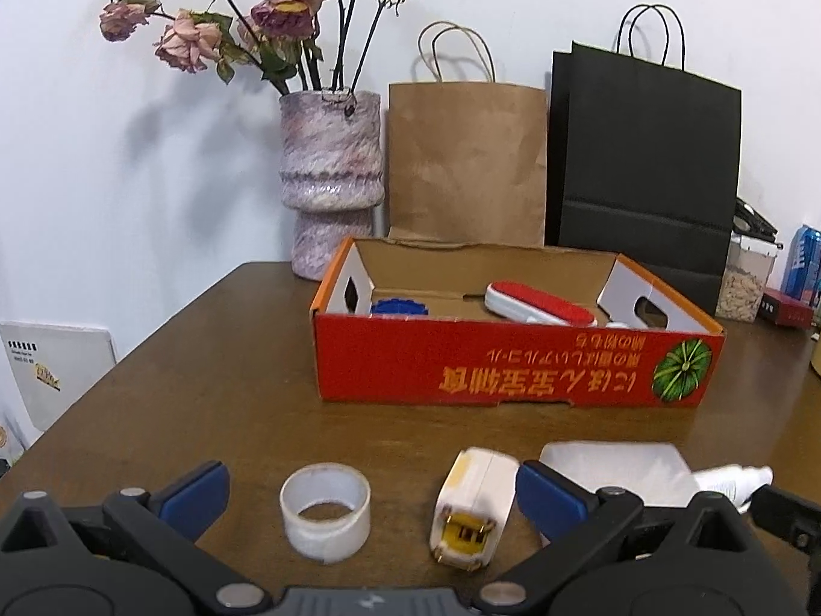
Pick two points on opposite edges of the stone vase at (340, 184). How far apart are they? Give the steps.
Real size ≈ 12.4 cm
Edge pixels: (281, 186), (383, 183)
Size in pixels = √((383 - 281)² + (186 - 183)²) = 102 px
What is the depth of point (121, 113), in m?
0.595
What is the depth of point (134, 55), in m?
0.545
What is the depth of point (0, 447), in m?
0.939
